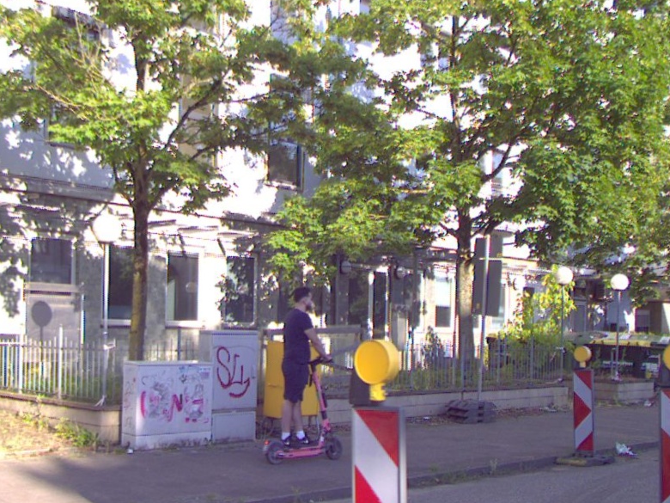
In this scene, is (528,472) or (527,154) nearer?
(528,472)

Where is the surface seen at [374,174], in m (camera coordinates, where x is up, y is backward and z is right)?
(1.68, -20.01, 0.85)

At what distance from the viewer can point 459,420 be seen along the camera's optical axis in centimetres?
1389

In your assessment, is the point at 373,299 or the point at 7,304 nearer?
the point at 7,304

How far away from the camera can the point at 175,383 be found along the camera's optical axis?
33.0 ft

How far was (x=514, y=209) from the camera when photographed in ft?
53.1

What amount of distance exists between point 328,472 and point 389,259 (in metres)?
14.2

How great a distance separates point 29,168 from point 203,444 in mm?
7123

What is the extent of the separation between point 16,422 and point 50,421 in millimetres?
444

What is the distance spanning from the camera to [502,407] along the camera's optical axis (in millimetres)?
15591

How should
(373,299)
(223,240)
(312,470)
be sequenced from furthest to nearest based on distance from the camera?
(373,299) → (223,240) → (312,470)

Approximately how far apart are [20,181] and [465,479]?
943cm

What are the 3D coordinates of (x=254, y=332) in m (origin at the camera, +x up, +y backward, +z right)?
(-1.01, -11.02, -1.05)

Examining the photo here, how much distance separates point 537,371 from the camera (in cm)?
2025

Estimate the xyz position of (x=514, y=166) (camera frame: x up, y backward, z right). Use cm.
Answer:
(165, -1842, 365)

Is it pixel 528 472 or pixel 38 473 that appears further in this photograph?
pixel 528 472

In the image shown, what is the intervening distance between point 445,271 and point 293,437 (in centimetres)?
1576

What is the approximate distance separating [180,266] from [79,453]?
33.1ft

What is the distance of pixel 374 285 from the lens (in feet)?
73.7

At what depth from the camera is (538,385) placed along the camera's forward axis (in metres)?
16.6

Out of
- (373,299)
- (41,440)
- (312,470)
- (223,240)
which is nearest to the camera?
(312,470)

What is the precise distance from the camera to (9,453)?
29.0ft

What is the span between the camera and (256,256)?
1921cm
